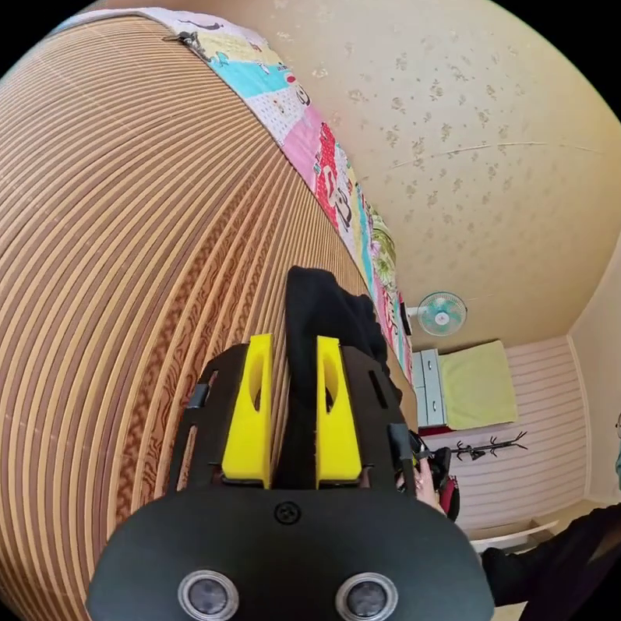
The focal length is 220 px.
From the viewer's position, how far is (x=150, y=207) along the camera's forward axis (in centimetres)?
10.9

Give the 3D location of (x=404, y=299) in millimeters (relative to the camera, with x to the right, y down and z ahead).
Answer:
(804, -109, 1791)

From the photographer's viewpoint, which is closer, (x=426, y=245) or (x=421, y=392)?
(x=426, y=245)

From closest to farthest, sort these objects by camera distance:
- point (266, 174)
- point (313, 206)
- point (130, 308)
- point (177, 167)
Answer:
point (130, 308), point (177, 167), point (266, 174), point (313, 206)

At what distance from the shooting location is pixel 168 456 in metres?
0.085

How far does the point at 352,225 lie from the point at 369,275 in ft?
0.610

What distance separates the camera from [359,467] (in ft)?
0.187

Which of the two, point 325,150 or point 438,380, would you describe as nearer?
point 325,150

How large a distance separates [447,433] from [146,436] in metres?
2.920

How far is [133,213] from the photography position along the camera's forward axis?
0.098 meters

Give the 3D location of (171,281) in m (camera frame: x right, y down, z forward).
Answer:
(-0.083, -0.020, 0.116)

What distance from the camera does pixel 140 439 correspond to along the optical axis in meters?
0.075

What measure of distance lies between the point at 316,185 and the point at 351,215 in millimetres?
262

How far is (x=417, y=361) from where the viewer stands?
236.3cm

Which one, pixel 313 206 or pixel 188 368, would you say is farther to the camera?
pixel 313 206

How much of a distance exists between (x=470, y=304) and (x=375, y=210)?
1316mm

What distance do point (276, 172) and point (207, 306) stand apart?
23.8cm

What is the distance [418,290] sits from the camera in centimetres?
168.9

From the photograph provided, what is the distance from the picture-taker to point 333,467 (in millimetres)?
57

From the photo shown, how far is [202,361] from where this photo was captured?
0.124 m

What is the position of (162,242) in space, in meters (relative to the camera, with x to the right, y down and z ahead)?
(-0.090, -0.045, 0.115)

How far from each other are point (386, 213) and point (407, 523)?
1.390 meters

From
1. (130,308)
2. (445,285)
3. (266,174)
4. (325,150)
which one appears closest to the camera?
(130,308)
